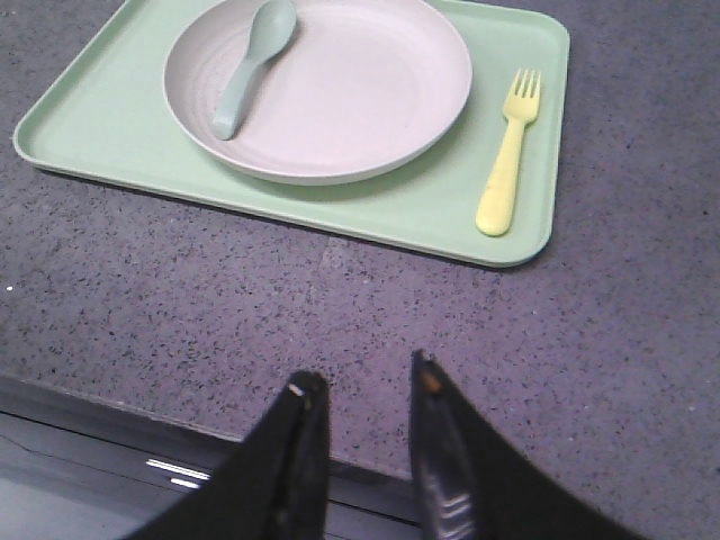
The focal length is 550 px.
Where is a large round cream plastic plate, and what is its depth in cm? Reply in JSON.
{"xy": [368, 84], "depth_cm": 43.7}
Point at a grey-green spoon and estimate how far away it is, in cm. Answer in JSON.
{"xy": [284, 21], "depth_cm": 46.9}
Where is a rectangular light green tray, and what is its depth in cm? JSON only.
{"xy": [104, 126], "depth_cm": 41.2}
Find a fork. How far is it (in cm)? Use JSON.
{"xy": [493, 216], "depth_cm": 35.5}
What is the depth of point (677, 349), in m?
0.314
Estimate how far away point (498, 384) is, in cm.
30.3
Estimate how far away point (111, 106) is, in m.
0.425
